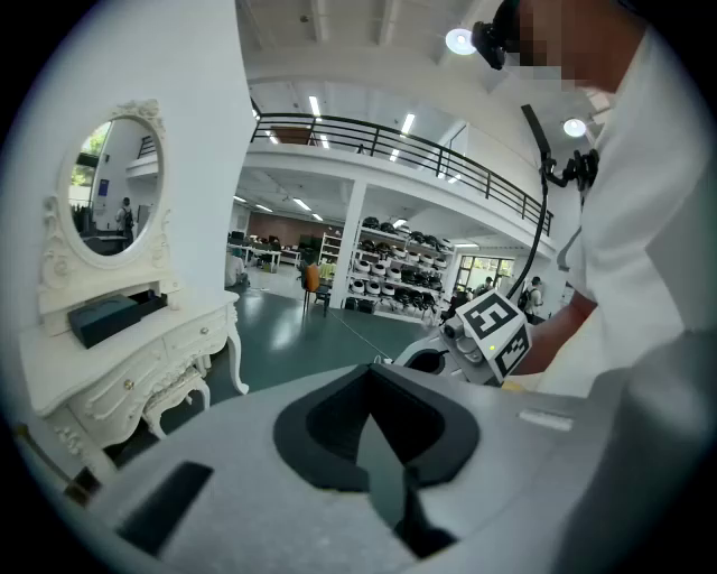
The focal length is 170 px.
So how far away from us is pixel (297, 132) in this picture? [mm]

2757mm

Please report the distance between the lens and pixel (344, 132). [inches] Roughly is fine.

112in

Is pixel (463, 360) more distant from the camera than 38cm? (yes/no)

No

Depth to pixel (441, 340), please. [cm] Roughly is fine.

22cm

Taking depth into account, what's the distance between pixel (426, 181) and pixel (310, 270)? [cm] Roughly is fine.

261cm

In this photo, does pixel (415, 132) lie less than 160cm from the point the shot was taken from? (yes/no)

No

